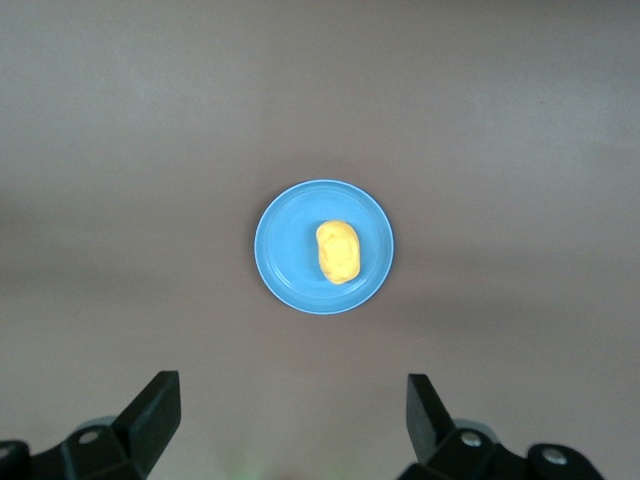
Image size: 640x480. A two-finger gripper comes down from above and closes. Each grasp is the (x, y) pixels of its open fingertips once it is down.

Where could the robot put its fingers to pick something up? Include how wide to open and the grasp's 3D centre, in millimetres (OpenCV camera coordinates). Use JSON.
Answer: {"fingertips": [[311, 253], [365, 246]], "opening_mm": 78, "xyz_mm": [23, 12, 562]}

